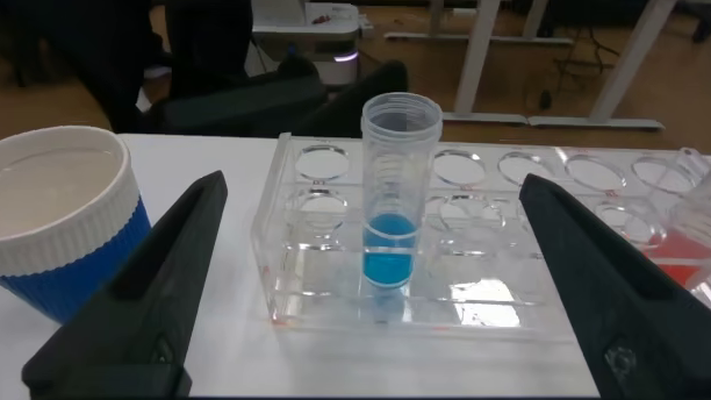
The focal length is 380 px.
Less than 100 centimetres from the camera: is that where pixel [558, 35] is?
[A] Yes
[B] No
B

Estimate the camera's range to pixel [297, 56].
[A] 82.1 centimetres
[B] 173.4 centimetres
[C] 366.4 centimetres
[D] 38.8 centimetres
B

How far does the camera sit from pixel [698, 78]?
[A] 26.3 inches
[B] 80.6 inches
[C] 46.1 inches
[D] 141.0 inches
B

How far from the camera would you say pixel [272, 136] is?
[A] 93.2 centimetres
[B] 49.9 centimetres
B

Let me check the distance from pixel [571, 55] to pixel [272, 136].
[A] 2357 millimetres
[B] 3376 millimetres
A

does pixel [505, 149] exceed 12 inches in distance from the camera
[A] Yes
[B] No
B

